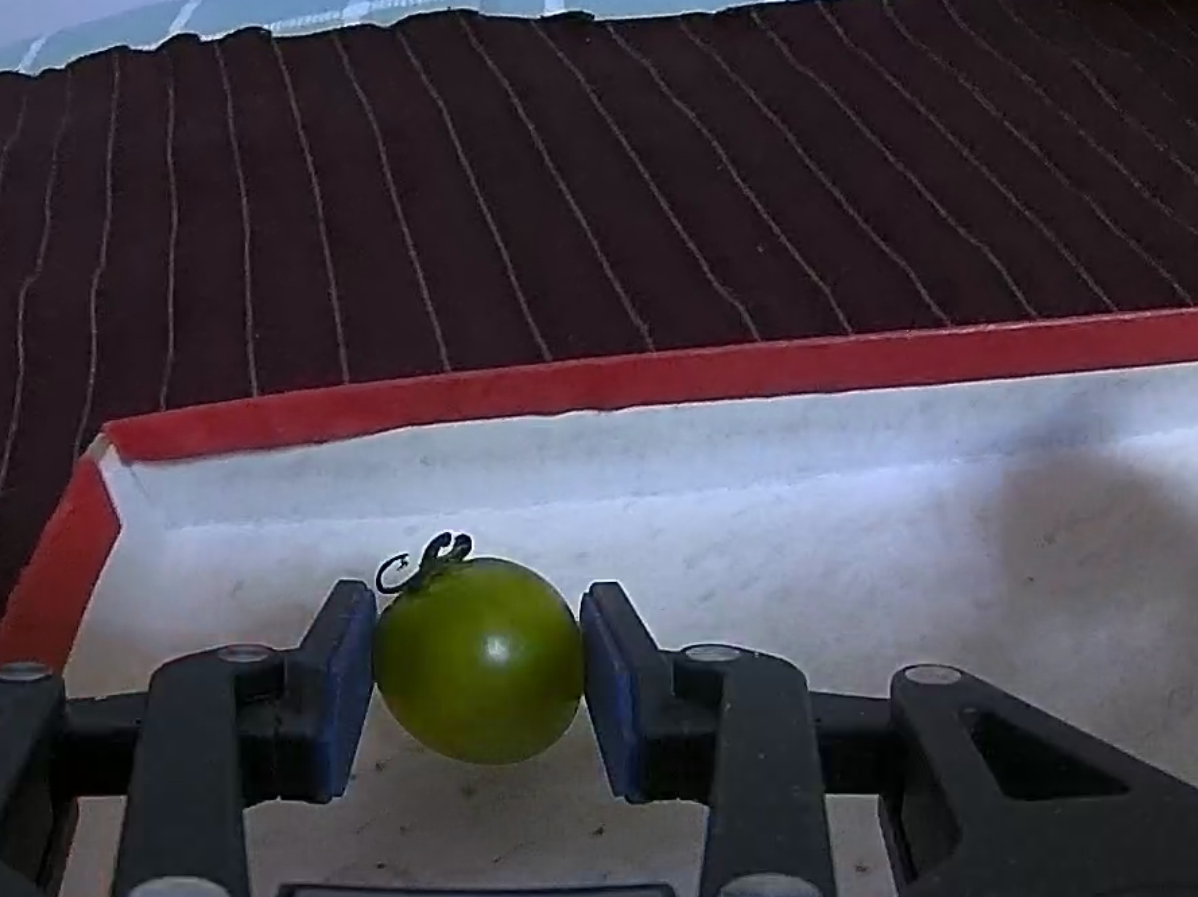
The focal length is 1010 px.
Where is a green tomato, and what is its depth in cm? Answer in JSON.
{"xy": [475, 644], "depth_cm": 13.1}
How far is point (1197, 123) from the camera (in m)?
0.276
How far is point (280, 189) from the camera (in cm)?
32.0
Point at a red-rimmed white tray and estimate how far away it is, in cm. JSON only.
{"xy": [1051, 511], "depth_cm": 18.4}
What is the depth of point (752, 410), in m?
0.191
